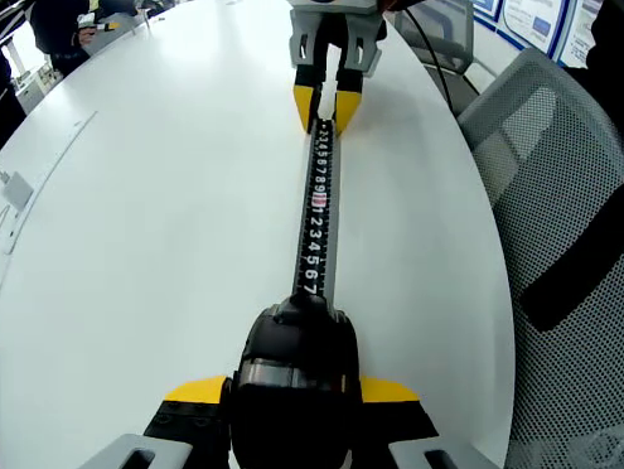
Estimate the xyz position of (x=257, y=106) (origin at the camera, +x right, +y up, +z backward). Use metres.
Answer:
(-0.064, 0.158, -0.296)

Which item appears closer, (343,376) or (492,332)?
(343,376)

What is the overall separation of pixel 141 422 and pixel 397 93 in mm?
454

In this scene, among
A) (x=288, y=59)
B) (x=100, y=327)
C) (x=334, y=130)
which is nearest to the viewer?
(x=100, y=327)

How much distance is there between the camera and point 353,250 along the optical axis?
199mm

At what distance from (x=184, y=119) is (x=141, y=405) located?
12.44 inches

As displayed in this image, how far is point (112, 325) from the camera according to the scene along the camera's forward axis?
16.0 centimetres

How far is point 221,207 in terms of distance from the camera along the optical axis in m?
0.217

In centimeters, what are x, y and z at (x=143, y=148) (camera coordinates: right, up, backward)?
(-20.2, 11.0, -26.5)

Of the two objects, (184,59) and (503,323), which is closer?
(503,323)

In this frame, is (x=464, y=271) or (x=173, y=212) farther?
(x=173, y=212)

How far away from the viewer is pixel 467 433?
0.420 ft

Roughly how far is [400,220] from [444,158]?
109 millimetres

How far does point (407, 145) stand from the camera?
0.862ft

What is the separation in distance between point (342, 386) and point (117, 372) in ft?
0.591

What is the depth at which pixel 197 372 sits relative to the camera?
15.0cm

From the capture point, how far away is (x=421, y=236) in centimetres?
20.7

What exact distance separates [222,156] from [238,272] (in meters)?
0.128

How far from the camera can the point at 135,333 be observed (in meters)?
0.159

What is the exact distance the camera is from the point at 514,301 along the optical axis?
19.5 cm

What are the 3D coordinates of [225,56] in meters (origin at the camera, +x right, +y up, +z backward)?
(-0.158, 0.343, -0.405)

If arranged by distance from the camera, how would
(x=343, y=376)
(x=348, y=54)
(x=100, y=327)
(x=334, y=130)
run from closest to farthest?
(x=343, y=376) < (x=100, y=327) < (x=348, y=54) < (x=334, y=130)

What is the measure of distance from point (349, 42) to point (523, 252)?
0.259 metres
